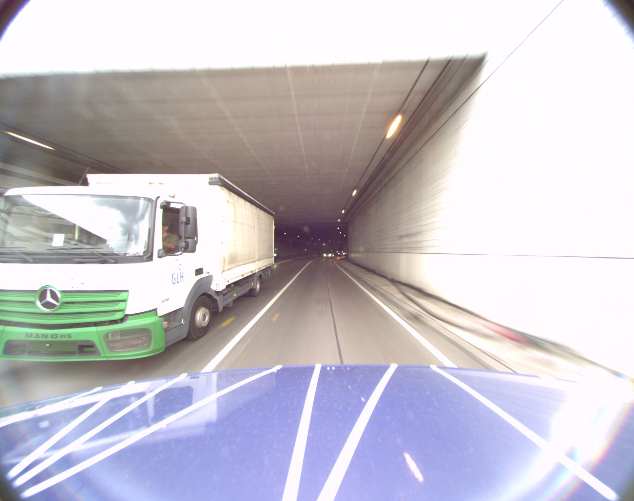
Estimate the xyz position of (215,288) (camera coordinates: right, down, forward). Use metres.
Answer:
(-2.04, 0.76, 4.55)

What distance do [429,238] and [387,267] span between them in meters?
4.50

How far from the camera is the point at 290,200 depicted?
54.8ft

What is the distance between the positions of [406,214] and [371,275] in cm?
536

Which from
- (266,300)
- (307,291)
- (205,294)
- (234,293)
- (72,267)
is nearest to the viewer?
(72,267)

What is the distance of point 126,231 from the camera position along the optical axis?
426 centimetres

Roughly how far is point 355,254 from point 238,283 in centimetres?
1800

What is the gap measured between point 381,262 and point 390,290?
162 inches

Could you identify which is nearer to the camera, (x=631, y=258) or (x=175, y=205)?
(x=631, y=258)

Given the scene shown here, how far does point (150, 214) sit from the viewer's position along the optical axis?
2973mm

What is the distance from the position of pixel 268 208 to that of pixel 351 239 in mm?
10594

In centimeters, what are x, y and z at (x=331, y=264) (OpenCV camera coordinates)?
(147, 145, 2232)

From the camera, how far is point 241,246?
5616 mm

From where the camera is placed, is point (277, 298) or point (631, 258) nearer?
point (631, 258)

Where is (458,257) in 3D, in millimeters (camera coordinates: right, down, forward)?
(3372, 161, 5280)

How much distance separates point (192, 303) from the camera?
372 centimetres

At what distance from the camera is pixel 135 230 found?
4.25m

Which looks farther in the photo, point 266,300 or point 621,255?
point 266,300

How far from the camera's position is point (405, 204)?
28.6ft

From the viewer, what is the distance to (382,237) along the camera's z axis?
12.1 meters

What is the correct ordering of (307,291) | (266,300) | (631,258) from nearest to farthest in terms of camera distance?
(631,258) → (266,300) → (307,291)

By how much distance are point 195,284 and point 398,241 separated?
7.99 meters

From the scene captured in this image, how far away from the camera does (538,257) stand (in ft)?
10.8
